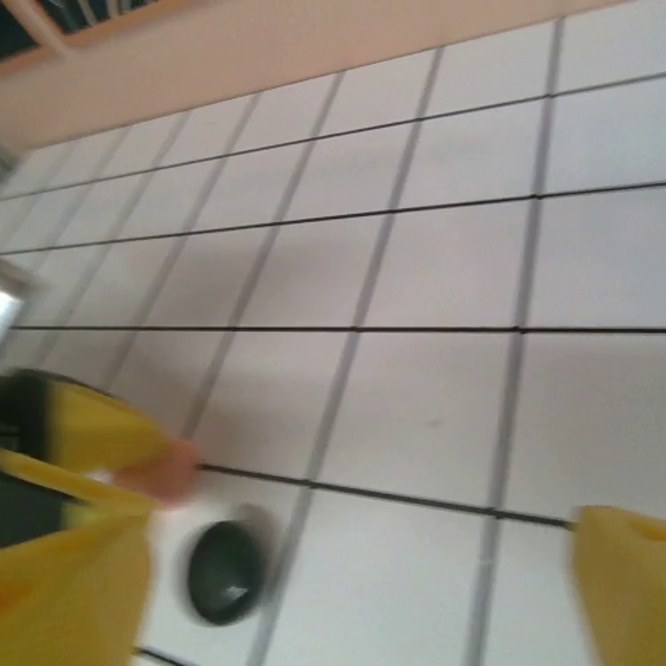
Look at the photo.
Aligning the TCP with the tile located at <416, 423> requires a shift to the right.
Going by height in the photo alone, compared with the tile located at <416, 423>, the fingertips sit lower.
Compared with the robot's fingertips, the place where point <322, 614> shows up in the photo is lower.
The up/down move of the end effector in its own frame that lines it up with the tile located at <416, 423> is 0.099m down.
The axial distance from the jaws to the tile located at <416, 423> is 0.174m.
